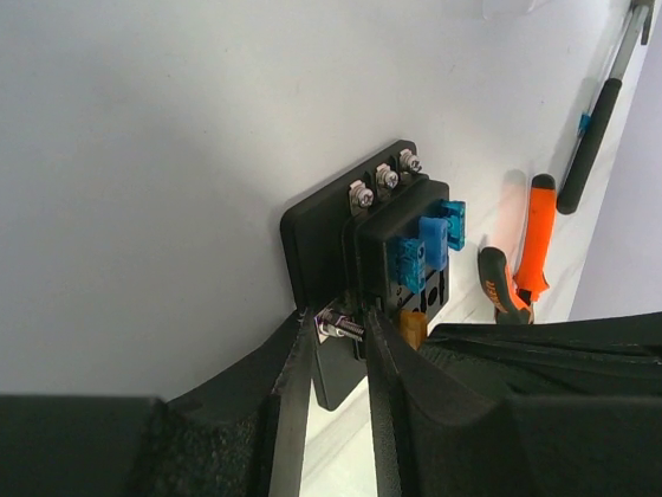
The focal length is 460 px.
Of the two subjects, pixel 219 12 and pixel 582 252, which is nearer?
pixel 219 12

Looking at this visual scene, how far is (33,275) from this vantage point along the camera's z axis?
0.291 ft

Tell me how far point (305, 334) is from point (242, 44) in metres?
0.08

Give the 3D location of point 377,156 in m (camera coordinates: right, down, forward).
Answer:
(0.017, -0.032, 0.164)

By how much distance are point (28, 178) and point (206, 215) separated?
4.0 centimetres

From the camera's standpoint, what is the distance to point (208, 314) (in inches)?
4.92

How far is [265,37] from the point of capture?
11.7 cm

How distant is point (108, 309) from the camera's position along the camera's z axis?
0.10m

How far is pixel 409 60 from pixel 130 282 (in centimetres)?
12.4

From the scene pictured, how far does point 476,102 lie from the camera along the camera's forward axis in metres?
0.22

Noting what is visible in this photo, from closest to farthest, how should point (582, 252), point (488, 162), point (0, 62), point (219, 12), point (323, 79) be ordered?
point (0, 62) < point (219, 12) < point (323, 79) < point (488, 162) < point (582, 252)

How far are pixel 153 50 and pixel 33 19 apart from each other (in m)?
0.02

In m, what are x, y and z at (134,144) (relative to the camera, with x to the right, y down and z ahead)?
(-0.041, -0.022, 0.098)

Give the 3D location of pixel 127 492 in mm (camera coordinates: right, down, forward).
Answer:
(-16, 19, 36)

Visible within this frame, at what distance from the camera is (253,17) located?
0.11 meters

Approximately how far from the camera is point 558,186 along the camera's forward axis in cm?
38.9

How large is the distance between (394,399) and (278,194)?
0.235 ft

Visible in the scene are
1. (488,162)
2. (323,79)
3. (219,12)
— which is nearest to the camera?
(219,12)

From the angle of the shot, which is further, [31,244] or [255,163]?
[255,163]

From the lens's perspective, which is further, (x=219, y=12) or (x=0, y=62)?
(x=219, y=12)

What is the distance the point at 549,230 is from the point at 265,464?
0.30m

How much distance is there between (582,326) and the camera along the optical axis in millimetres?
137

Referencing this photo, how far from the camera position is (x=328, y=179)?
0.15m
